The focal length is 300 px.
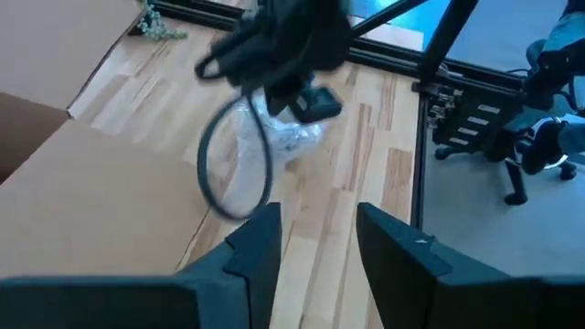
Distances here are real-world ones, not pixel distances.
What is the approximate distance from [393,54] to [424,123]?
201mm

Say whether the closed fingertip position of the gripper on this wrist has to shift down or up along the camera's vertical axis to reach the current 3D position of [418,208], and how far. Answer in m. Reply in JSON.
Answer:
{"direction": "down", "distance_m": 0.052}

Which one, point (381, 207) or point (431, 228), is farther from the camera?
point (431, 228)

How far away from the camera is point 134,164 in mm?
205

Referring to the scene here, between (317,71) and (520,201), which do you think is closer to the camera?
(317,71)

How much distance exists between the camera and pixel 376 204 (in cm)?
50.4

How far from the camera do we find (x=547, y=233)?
1364 millimetres

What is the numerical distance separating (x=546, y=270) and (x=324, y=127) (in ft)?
4.422

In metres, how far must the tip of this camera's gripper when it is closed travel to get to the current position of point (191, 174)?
0.125

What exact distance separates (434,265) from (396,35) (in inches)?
32.28

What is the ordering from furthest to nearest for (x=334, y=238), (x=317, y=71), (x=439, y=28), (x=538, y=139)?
(x=538, y=139) → (x=439, y=28) → (x=334, y=238) → (x=317, y=71)

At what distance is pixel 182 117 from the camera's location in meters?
0.568

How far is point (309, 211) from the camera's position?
488 millimetres

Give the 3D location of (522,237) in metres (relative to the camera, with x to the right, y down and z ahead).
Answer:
(1.046, 0.320, 1.343)

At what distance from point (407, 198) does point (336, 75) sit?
317 mm

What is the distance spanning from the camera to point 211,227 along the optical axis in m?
0.461

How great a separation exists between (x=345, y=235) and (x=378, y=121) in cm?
25.7

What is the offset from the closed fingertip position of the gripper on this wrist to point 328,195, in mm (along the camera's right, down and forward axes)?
(48, 28, 396)

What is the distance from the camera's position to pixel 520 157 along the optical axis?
4.641 feet

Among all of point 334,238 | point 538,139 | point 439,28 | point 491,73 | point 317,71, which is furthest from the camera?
point 538,139

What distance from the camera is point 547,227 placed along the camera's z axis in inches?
54.41

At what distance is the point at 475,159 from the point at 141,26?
1.609 metres

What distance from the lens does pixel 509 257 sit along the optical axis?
1288 millimetres

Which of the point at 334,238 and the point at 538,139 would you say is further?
the point at 538,139

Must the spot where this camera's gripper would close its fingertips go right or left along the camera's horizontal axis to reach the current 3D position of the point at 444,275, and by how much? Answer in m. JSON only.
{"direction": "right", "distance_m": 0.020}

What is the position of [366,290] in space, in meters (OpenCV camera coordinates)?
(0.106, 0.179, 0.430)

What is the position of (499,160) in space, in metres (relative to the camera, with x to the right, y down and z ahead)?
(1.059, -0.036, 1.515)
